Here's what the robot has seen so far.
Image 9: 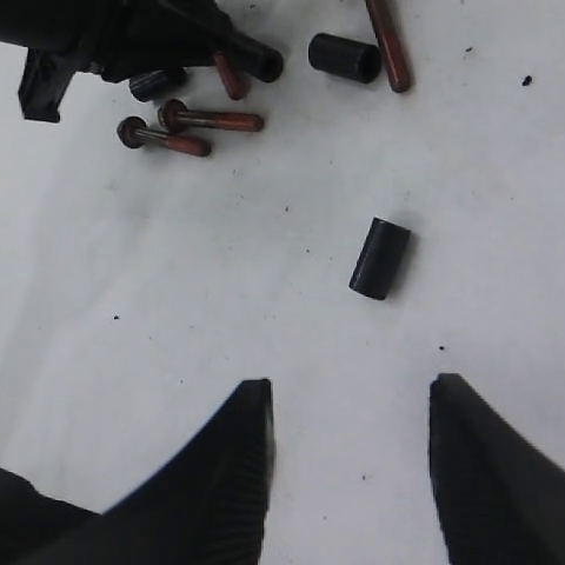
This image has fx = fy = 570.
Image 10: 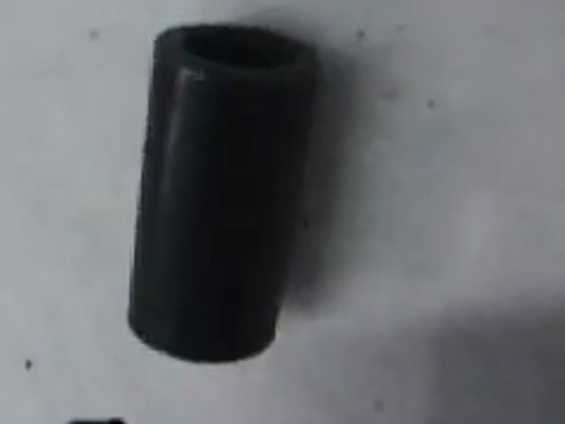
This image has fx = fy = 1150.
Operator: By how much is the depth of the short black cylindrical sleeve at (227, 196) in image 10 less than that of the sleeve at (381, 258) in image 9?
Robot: 5.2 inches.
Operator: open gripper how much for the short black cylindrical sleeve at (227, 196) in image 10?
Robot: ~0.7 inches.
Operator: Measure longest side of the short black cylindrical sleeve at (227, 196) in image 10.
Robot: ~1.5 inches.
